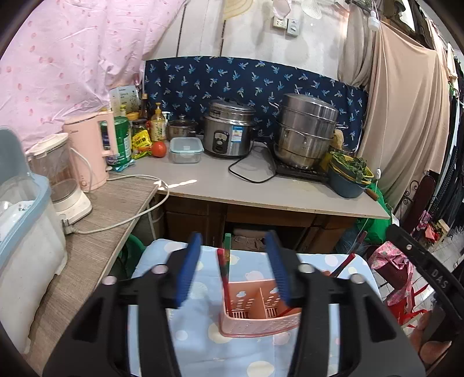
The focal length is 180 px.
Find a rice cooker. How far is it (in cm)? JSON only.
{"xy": [229, 126], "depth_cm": 75.3}
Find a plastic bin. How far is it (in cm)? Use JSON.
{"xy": [184, 149], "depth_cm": 72.7}
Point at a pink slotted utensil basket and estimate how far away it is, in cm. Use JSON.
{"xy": [257, 304], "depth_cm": 25.7}
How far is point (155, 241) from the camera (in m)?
0.45
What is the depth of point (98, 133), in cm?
43.4
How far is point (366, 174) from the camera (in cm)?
64.1
